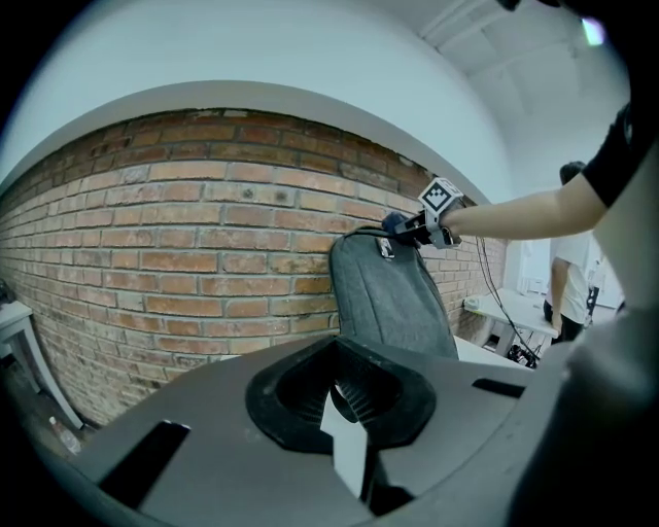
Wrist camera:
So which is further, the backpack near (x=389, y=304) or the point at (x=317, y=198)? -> the point at (x=317, y=198)
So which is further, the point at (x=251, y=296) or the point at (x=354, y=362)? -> the point at (x=251, y=296)
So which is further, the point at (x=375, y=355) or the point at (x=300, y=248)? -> the point at (x=300, y=248)
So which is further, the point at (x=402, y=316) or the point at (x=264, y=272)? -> the point at (x=264, y=272)
